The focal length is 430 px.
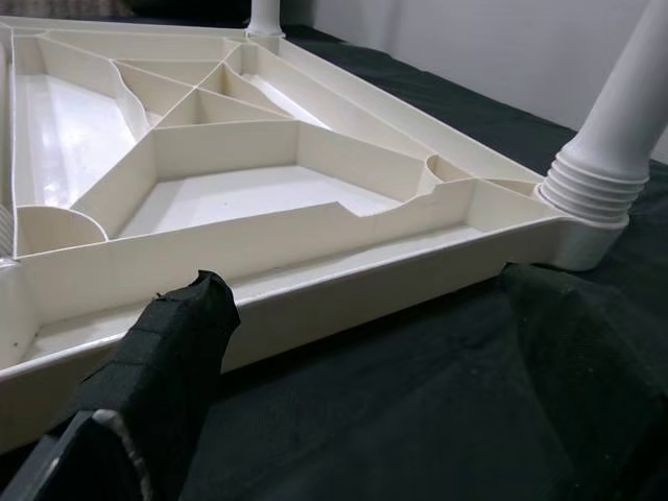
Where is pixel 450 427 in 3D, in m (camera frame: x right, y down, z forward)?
(0.040, 0.063, 0.151)

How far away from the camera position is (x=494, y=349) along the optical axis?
18.7 cm

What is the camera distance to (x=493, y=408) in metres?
0.160

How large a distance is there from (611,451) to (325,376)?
0.359ft

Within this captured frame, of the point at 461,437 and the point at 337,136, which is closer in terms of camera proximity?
the point at 461,437

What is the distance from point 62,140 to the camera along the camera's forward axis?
288mm

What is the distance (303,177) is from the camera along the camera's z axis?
30.7 centimetres

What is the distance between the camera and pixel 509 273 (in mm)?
100

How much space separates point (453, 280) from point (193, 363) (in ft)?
0.514

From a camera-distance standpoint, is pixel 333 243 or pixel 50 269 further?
pixel 333 243

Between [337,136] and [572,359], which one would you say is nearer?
[572,359]

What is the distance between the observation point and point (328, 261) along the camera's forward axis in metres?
0.222

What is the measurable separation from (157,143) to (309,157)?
0.343 ft

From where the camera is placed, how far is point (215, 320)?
9.0cm

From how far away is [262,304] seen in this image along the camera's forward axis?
14.6 centimetres

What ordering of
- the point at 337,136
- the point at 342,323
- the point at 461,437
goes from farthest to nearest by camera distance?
1. the point at 337,136
2. the point at 342,323
3. the point at 461,437

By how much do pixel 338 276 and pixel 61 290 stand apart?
0.105m

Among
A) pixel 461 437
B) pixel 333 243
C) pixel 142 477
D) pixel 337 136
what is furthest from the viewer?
pixel 337 136

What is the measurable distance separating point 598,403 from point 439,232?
0.200 meters

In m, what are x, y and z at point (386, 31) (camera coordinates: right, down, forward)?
(0.088, -0.385, 0.751)

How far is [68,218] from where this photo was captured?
0.567 feet

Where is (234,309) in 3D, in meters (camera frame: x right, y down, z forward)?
(-0.025, 0.014, 0.103)
